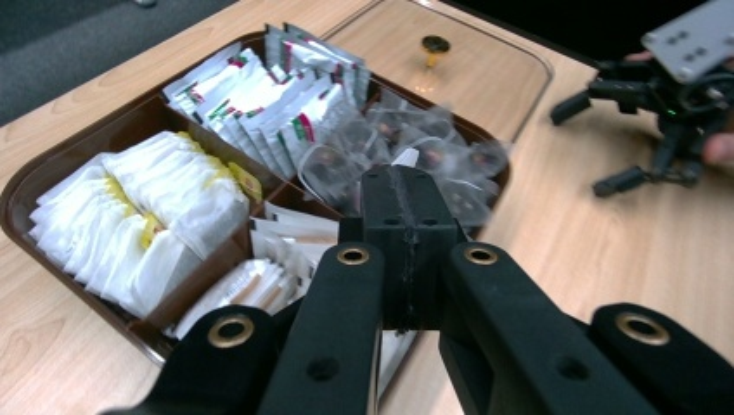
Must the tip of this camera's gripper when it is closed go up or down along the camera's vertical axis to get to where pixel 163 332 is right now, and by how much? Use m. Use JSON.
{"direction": "down", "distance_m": 0.070}

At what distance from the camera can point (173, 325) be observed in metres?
0.22

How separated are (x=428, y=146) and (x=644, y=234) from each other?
227 millimetres

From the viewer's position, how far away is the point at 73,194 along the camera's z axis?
24.4cm

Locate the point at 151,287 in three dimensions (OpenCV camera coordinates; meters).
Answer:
(-0.130, 0.048, 0.225)

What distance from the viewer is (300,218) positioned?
23.8 centimetres

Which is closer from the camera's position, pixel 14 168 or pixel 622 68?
pixel 14 168

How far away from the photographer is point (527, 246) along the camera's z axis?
318 mm

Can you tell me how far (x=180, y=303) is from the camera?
0.22 meters

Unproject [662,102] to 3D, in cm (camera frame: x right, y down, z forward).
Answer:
(26.0, -9.3, 32.8)

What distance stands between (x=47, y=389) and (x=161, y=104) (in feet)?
0.66

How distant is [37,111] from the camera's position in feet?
1.10

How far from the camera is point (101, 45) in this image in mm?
1392

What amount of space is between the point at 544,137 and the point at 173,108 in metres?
0.35

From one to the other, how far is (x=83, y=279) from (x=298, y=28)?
244mm

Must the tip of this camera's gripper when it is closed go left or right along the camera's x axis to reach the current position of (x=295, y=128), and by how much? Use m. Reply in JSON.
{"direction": "left", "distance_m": 0.060}

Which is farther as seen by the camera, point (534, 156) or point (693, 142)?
point (534, 156)

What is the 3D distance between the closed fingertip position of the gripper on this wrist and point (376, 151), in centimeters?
16.9

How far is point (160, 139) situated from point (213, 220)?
79 mm

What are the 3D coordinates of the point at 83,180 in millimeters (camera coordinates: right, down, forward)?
(-191, -18, 252)

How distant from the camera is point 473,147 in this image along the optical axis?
0.28 m

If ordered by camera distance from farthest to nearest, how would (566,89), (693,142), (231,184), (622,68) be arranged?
(566,89), (622,68), (693,142), (231,184)

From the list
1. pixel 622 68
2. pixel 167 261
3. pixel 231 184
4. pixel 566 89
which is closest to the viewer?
pixel 167 261

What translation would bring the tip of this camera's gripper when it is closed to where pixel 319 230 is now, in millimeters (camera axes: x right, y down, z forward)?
(-40, 13, 125)

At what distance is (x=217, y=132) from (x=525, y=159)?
0.29 metres

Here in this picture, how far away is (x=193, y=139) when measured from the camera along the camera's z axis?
0.963ft
